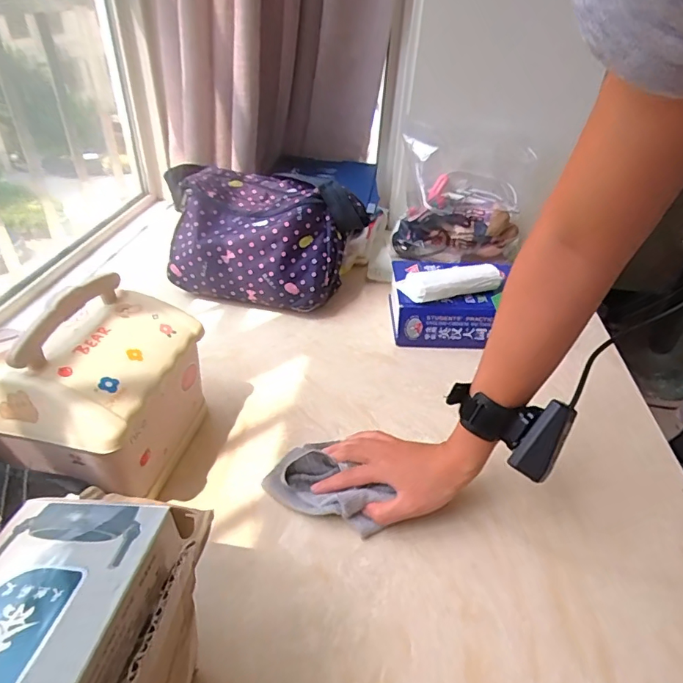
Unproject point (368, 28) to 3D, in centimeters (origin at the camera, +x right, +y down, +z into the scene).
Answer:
(4.7, -54.7, 84.1)

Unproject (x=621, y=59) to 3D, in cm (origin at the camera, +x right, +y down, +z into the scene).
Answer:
(13.4, -13.5, 23.1)

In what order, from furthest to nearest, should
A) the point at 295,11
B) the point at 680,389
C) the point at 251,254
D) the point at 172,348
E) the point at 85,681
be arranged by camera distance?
the point at 680,389 → the point at 295,11 → the point at 251,254 → the point at 172,348 → the point at 85,681

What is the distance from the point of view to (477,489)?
49.7cm

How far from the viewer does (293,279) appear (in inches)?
28.60

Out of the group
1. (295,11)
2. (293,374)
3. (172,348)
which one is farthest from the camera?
(295,11)

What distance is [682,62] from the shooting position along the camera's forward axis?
0.216 m

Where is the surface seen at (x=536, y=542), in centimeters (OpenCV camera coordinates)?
(18.7, 19.2, 46.2)

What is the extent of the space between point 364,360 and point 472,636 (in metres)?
0.365

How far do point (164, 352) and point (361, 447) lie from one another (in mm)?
217

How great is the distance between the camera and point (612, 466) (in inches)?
21.07

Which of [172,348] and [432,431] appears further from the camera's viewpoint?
[432,431]

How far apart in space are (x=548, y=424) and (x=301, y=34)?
76.9 centimetres

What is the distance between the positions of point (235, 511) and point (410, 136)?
26.87 inches

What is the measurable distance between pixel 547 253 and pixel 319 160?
77.1 cm

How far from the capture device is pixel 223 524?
0.464 metres

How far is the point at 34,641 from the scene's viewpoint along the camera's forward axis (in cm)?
20.3

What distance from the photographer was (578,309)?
366mm

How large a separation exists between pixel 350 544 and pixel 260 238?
44.9 centimetres

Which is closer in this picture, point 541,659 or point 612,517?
point 541,659

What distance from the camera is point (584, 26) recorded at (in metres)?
0.237

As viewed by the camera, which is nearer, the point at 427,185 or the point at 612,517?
the point at 612,517

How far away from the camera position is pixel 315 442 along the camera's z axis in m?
0.550
